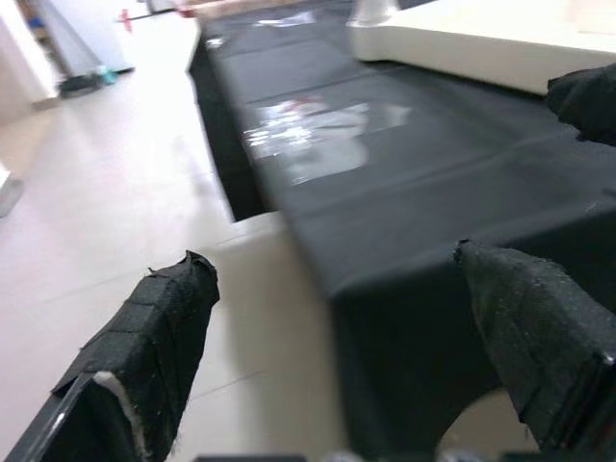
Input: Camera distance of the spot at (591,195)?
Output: 24.9 cm
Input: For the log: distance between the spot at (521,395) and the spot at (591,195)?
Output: 22.9 cm
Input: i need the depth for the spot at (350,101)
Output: 42.7 cm
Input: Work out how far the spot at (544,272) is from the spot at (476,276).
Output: 2.0 cm
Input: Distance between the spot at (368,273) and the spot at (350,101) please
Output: 26.2 cm
